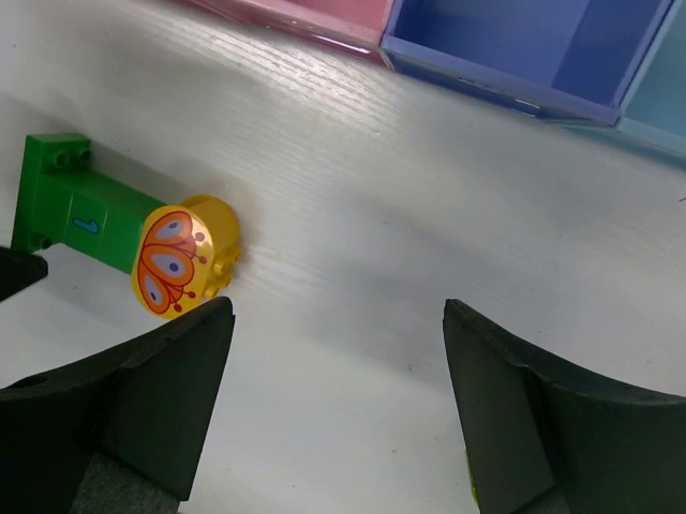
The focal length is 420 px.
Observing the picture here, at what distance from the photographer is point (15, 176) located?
0.24 metres

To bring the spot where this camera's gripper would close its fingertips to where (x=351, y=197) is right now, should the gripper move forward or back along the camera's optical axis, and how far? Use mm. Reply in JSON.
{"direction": "forward", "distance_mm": 67}

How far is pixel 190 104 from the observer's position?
21.3 centimetres

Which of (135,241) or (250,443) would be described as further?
(250,443)

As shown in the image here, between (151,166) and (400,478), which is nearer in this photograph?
(151,166)

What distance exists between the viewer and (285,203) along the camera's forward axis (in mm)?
222

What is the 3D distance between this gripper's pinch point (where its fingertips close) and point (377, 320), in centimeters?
9.1

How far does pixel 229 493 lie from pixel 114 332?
13.8cm

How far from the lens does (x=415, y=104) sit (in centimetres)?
19.8

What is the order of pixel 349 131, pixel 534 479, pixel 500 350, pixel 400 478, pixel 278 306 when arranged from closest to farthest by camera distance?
1. pixel 534 479
2. pixel 500 350
3. pixel 349 131
4. pixel 278 306
5. pixel 400 478

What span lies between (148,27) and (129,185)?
0.269ft

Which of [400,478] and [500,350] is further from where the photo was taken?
[400,478]

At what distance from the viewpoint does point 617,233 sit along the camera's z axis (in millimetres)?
203

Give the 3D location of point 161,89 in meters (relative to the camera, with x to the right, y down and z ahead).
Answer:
(-0.097, -0.084, 0.213)

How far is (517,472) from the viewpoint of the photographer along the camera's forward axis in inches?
3.23

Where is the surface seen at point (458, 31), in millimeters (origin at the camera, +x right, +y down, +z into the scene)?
(46, -98, 183)

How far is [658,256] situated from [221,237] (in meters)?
0.21

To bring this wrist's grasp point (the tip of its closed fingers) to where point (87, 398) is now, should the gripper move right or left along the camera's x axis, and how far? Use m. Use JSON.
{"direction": "left", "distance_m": 0.039}

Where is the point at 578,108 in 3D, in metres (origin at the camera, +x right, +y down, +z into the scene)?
(0.066, -0.043, 0.122)

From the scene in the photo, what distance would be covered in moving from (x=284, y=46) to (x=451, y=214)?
0.376 feet

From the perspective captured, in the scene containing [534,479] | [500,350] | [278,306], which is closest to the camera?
[534,479]

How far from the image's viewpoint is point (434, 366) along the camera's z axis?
239mm

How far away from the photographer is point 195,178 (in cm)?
22.5

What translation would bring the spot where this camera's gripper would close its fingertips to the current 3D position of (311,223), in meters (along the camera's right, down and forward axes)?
(-0.016, -0.035, 0.074)

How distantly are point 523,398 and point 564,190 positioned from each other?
152 millimetres

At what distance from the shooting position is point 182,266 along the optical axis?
20.6 centimetres

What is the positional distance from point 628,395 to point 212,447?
278 millimetres
